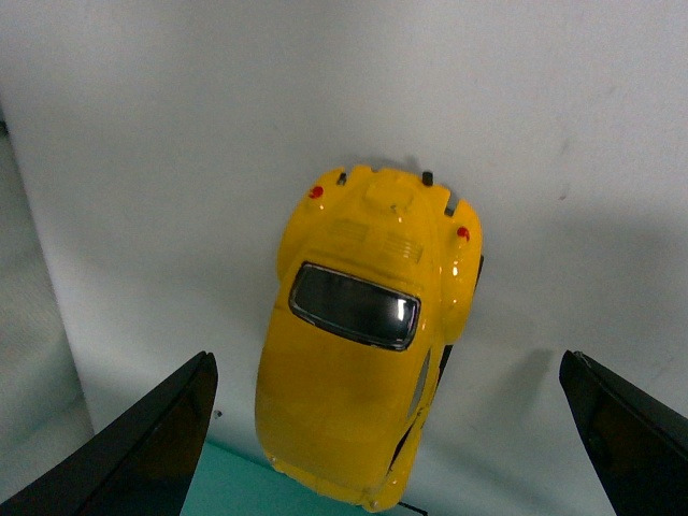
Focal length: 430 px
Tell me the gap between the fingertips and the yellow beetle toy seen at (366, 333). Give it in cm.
It's 2.4cm.
